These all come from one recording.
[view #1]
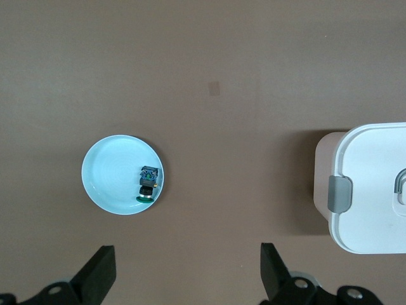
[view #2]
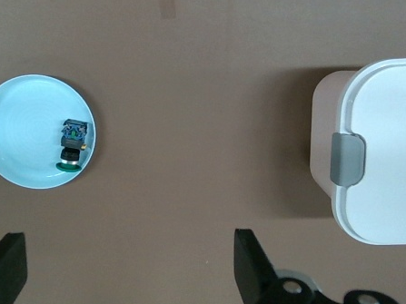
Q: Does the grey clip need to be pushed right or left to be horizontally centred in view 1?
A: left
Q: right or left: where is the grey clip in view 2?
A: right
